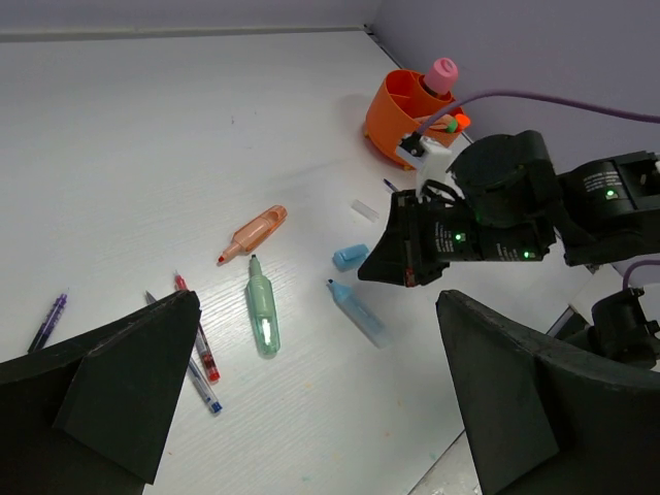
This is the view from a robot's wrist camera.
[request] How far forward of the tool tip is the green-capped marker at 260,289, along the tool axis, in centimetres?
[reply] 16.2
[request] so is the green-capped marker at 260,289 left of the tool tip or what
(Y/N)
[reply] Y
